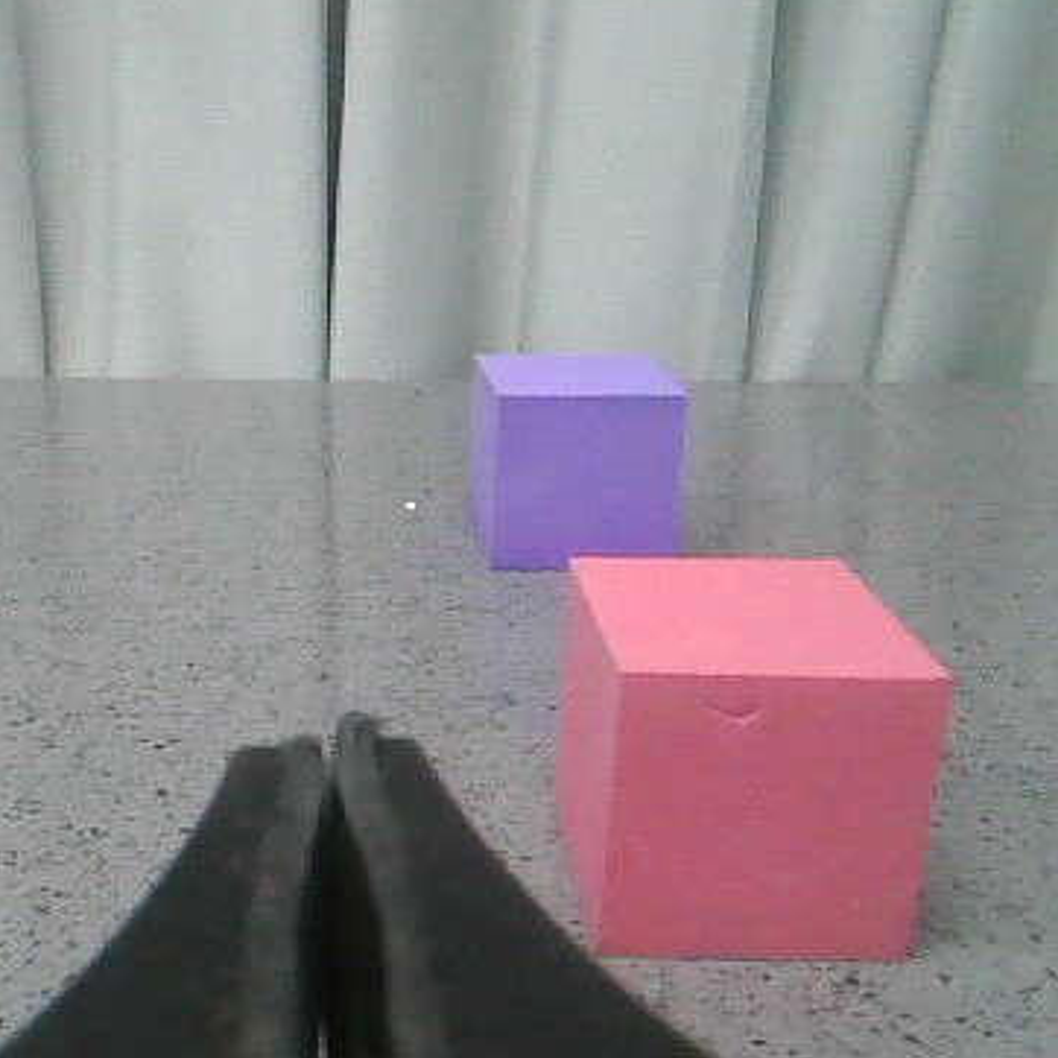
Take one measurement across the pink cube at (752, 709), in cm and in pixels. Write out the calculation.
Actual size ≈ 7.9 cm
Opposite edges: (747, 957), (756, 563)
Apparent size = √((756 − 747)² + (957 − 563)²) = 394 px
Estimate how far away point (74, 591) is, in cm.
45.0
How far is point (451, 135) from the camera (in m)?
0.691
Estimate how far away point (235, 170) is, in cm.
69.2
